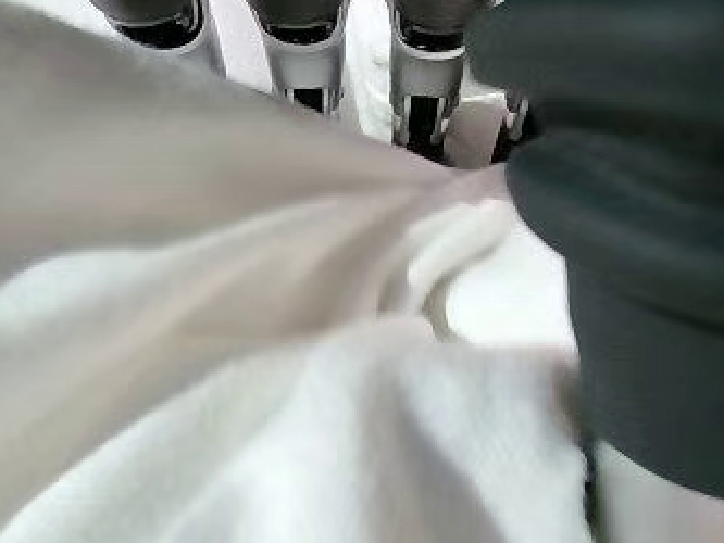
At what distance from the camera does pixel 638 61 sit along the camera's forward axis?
0.06m

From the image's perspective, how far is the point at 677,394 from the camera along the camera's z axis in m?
0.06

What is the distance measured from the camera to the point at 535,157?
0.07m

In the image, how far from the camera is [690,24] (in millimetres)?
55

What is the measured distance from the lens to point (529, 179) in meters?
0.07

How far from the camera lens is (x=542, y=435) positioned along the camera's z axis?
2.64 inches

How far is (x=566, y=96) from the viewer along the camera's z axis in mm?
65

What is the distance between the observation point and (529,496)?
6.6 cm

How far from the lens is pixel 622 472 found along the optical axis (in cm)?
6.4
